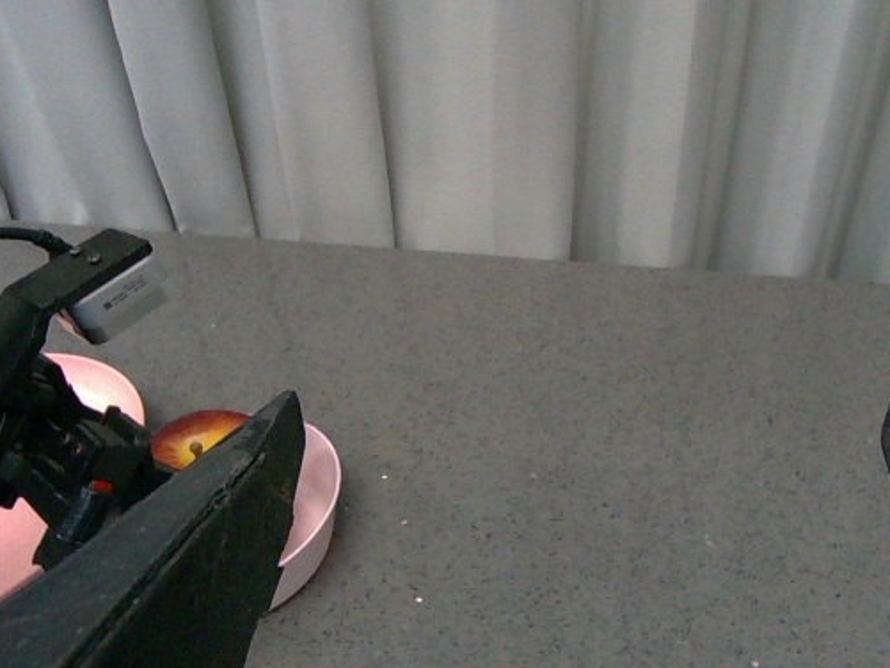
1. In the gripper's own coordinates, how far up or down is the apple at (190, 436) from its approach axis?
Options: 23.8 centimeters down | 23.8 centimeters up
23.8 centimeters down
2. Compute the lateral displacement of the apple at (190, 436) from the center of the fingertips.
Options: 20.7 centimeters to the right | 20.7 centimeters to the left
20.7 centimeters to the left
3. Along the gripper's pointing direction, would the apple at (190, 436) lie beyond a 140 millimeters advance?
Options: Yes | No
Yes
